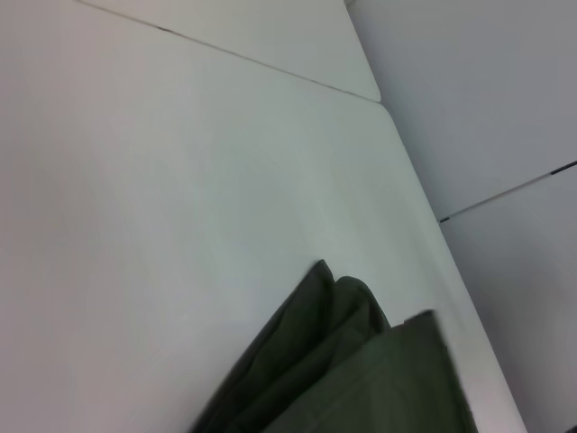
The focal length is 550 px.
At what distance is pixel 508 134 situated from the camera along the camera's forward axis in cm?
76.9

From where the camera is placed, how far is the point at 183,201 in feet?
1.28

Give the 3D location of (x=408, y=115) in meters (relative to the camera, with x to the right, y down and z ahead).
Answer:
(0.193, -0.161, 0.844)

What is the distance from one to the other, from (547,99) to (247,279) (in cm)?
54.1

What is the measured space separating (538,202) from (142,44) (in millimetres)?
573

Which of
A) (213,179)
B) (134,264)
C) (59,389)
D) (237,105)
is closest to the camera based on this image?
(59,389)

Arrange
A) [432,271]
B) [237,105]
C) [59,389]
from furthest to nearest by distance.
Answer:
[432,271]
[237,105]
[59,389]

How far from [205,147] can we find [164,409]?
8.15 inches

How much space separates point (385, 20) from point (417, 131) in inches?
7.08

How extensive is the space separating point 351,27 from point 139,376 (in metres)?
0.70

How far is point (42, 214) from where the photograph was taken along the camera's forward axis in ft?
0.98

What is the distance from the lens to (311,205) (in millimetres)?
534

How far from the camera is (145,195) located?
0.36m

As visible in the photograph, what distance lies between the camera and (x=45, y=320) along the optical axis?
0.904 feet

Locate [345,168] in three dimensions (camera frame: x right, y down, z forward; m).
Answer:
(0.072, -0.060, 0.632)

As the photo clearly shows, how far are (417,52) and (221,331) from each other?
61.5 centimetres

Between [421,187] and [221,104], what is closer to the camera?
[221,104]

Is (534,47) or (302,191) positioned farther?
(534,47)

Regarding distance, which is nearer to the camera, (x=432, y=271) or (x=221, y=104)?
(x=221, y=104)

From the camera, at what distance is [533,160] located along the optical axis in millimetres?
754

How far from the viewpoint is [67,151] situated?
1.076 feet

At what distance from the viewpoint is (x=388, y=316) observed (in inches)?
22.23

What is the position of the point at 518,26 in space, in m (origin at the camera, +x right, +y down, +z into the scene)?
(0.318, -0.262, 0.750)
